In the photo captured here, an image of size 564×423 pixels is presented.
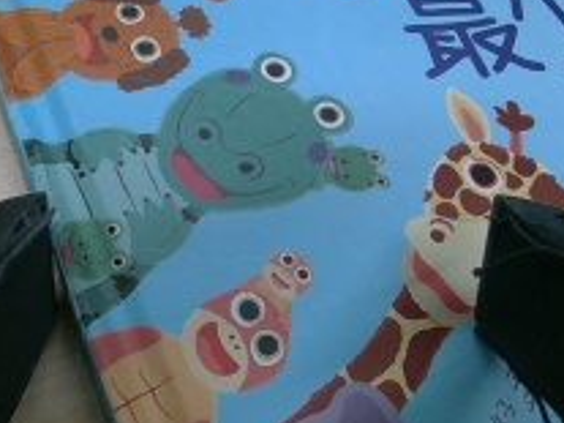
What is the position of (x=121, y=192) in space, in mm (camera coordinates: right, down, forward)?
(-28, -3, 99)

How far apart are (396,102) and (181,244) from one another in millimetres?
56

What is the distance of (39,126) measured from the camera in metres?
0.100

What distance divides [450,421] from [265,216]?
4.3 centimetres

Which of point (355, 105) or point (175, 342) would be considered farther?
point (355, 105)

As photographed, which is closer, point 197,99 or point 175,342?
point 175,342

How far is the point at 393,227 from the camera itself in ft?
0.352

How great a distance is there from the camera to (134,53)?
116mm

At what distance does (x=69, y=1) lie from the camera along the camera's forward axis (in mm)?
120

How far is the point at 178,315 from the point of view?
0.304 ft

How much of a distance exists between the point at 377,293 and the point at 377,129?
0.035 m

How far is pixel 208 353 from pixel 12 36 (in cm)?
7.2

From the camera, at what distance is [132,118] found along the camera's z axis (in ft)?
0.351

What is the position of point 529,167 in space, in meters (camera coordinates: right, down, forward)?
(0.049, -0.009, 0.125)

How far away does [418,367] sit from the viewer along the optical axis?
98 mm

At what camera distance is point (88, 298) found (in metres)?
0.090

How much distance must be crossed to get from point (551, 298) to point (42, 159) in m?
0.081

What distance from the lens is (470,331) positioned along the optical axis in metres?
0.102

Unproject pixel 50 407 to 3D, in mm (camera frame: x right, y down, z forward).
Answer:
(-35, 30, 86)

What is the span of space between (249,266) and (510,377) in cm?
4.5
